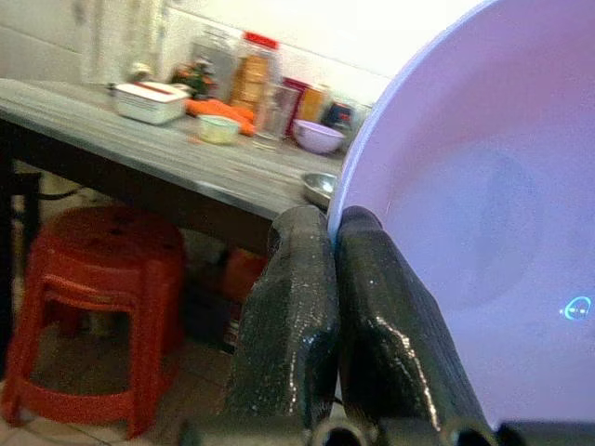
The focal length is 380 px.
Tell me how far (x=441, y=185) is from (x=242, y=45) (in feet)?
3.654

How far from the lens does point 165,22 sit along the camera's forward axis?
1209 mm

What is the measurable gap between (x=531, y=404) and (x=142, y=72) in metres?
1.363

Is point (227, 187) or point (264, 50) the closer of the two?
point (227, 187)

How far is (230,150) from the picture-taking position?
0.786m

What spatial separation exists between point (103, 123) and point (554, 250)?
76.0cm

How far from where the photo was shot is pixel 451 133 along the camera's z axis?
113mm

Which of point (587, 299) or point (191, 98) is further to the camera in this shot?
point (191, 98)

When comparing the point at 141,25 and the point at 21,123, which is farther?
the point at 141,25

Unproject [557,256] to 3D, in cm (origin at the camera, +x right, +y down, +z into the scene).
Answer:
(9.2, 1.4, 13.1)

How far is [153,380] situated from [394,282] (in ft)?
3.135

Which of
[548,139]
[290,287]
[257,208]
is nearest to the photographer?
[290,287]

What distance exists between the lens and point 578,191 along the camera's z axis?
0.124 m

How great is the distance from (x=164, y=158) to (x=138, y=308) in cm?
37.6

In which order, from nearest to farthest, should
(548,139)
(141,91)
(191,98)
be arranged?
1. (548,139)
2. (141,91)
3. (191,98)

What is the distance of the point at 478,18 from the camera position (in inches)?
3.04

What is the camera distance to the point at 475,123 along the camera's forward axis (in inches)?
4.44

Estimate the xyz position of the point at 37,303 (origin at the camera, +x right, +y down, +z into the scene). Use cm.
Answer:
(-54.4, 18.1, 79.1)

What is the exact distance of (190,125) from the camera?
0.881 meters

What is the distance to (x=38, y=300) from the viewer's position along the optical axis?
0.788 meters

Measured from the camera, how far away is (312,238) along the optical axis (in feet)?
0.246

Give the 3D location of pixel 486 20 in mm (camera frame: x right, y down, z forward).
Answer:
(41, -42, 80)

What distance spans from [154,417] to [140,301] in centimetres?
33.9
